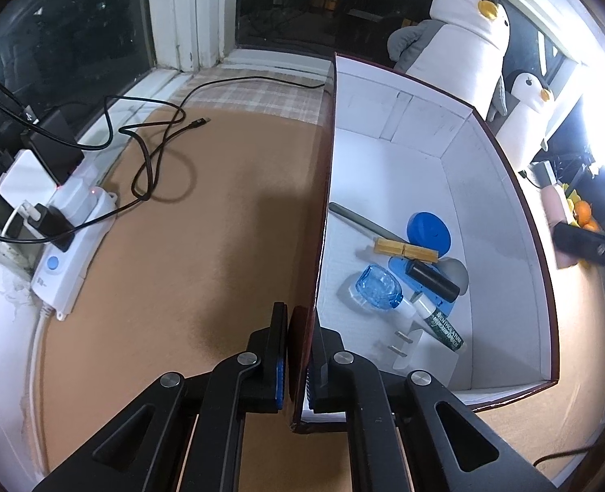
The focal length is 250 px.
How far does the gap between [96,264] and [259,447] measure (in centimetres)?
20.4

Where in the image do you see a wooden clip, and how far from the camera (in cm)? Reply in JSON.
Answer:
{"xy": [405, 250], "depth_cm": 20.0}

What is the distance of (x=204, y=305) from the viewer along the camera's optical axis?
173mm

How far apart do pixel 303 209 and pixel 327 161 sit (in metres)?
0.10

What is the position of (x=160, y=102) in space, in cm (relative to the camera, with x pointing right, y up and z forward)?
(-19.9, 20.3, 26.5)

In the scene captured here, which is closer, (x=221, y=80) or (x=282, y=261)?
(x=282, y=261)

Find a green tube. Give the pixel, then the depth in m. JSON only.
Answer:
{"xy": [441, 329], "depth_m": 0.177}

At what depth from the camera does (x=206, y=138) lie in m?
0.25

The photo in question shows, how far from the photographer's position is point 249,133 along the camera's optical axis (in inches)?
10.48

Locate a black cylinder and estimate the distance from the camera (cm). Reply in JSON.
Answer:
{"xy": [433, 280], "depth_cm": 18.9}

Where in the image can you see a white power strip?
(72,239)

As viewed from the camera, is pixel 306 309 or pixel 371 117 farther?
pixel 371 117

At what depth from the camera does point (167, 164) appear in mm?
229

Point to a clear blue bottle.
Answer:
(377,288)

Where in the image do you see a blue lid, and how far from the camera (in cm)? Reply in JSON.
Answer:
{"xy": [428, 232], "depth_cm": 22.1}

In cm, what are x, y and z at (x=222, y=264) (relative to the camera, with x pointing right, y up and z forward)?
(-6.4, -1.5, 19.0)

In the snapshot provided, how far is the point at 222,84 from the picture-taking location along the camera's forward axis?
32.0 centimetres

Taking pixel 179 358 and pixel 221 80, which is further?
pixel 221 80

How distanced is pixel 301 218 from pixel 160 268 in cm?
13.0

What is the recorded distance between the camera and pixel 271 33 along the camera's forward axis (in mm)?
337

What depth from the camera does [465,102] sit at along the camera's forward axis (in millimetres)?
215

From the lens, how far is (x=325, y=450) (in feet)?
0.45

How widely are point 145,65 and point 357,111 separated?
34.8cm
